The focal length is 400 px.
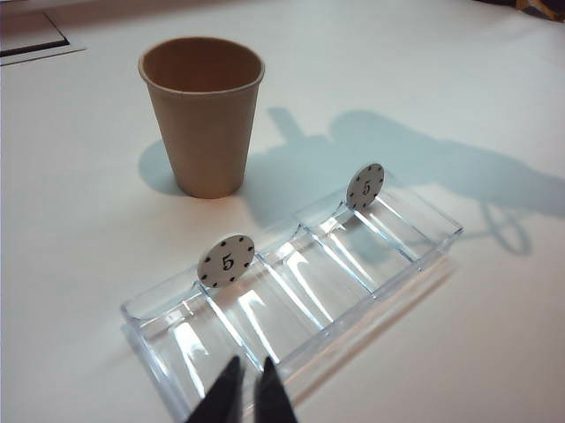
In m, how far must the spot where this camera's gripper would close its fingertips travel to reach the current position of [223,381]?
0.01

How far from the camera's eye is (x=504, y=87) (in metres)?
0.47

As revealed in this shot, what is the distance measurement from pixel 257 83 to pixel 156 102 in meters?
0.06

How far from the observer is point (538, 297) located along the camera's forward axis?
0.877 feet

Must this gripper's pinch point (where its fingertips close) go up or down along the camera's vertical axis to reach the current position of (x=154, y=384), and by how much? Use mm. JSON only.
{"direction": "down", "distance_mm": 49}

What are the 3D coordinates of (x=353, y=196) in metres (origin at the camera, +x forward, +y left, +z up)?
(0.283, -0.045, 0.011)

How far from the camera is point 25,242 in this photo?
252mm

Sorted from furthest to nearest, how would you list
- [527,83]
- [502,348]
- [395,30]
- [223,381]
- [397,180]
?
[395,30]
[527,83]
[397,180]
[502,348]
[223,381]

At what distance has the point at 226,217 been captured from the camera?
11.24 inches

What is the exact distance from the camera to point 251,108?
0.26 meters

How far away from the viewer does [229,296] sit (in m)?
0.24

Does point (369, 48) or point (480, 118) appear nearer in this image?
point (480, 118)

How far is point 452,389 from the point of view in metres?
0.22

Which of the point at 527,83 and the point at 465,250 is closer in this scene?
the point at 465,250

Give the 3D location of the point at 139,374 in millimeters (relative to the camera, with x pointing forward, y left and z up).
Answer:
(205, 77, -83)

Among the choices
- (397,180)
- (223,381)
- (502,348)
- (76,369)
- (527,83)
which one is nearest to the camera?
(223,381)

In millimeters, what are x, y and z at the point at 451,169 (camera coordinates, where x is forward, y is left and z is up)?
(353, -142, 38)

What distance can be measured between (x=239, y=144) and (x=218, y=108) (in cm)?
4.0

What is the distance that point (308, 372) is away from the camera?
0.706ft

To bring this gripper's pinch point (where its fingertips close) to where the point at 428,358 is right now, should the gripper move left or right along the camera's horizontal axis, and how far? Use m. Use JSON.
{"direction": "right", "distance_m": 0.088}

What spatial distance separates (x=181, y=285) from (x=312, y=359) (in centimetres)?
8.9

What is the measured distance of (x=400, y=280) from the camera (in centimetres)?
24.7

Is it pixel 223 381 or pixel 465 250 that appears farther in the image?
pixel 465 250

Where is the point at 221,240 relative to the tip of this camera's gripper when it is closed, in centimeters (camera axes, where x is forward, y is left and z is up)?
(12.6, 2.9, 2.3)

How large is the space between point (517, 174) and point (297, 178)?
0.654 feet

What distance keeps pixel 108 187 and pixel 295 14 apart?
385 millimetres
